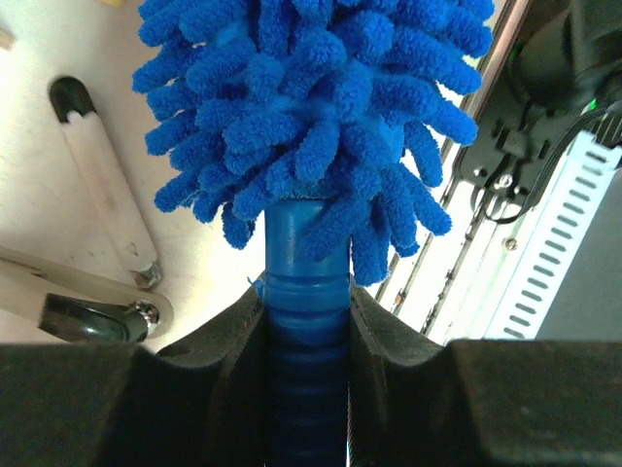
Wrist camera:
| estimated depth of point [69, 359] | 1.3 in |
| depth reading for point [321, 395] | 4.2 in |
| depth separation point [278, 432] to point [564, 141] | 7.2 in |
